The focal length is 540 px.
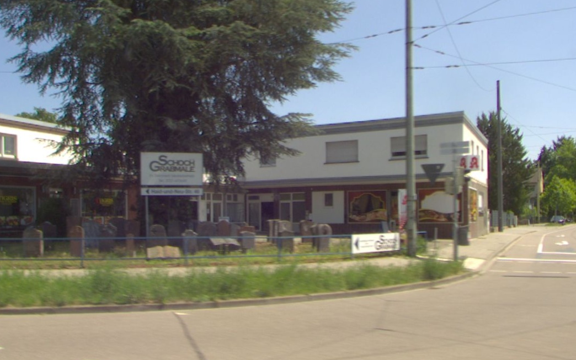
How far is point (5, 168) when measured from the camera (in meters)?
23.8

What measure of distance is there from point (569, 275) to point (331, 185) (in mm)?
21582

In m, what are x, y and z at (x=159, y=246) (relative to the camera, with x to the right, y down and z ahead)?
(-3.85, 1.90, 15.81)

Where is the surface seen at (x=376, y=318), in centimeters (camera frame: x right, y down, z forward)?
(144, 220, 903)

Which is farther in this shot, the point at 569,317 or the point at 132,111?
the point at 132,111

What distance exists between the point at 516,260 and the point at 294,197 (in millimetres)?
18839

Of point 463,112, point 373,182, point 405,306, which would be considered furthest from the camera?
point 373,182

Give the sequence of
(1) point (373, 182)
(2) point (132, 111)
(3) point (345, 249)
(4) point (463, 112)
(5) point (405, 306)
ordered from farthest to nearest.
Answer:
1. (1) point (373, 182)
2. (4) point (463, 112)
3. (2) point (132, 111)
4. (3) point (345, 249)
5. (5) point (405, 306)

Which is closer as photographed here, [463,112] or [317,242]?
[317,242]

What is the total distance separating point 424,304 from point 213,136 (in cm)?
1208

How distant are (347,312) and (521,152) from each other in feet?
234

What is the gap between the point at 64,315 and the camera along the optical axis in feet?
30.2

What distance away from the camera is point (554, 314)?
30.9 ft

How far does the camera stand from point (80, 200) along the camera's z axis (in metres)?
28.4

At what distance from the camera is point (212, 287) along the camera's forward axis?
35.0 feet

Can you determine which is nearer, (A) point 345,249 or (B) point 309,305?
(B) point 309,305

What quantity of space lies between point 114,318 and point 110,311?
767mm

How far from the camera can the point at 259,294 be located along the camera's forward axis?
10.8 metres

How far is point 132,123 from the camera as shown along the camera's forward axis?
22.6m

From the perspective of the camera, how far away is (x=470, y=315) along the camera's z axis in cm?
932

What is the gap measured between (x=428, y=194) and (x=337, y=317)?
2631 cm

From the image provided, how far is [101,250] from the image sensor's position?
1754 centimetres

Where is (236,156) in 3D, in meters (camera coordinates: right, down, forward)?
(-2.33, -1.02, 24.41)
